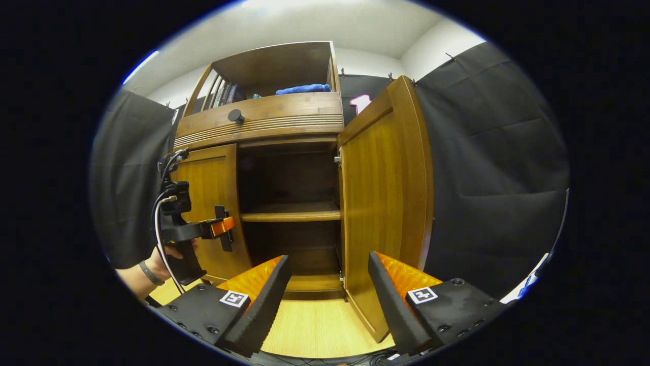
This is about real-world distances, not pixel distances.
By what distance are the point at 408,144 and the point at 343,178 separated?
0.804ft

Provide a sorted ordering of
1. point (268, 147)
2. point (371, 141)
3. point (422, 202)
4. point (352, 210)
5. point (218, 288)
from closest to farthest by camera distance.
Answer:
point (218, 288)
point (422, 202)
point (371, 141)
point (352, 210)
point (268, 147)

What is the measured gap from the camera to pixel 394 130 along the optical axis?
14.3cm

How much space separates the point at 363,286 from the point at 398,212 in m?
0.215

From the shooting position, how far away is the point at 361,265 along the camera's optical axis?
268 mm

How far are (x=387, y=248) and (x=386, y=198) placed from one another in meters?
0.067

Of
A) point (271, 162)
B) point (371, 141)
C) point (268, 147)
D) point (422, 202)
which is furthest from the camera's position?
point (271, 162)

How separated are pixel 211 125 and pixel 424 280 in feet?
1.959

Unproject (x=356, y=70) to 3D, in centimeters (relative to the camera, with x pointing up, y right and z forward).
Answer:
(106.2, 24.3, 97.3)

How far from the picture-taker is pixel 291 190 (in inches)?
28.84

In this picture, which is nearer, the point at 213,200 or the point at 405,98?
the point at 405,98

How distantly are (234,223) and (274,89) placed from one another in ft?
2.754

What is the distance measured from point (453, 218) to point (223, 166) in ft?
3.479

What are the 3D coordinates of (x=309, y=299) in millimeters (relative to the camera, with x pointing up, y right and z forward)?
(-418, -56, 412)

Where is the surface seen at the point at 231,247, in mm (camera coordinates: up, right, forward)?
(-213, -294, 415)

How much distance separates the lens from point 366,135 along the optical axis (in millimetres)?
222

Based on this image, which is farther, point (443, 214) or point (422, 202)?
point (443, 214)

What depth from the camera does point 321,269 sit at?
51.9 cm

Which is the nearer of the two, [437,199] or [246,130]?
[246,130]

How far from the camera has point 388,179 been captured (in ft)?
0.555

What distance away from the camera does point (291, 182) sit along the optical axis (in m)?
0.730

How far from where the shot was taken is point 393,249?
0.506ft

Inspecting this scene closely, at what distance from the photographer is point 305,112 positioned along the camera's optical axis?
392mm
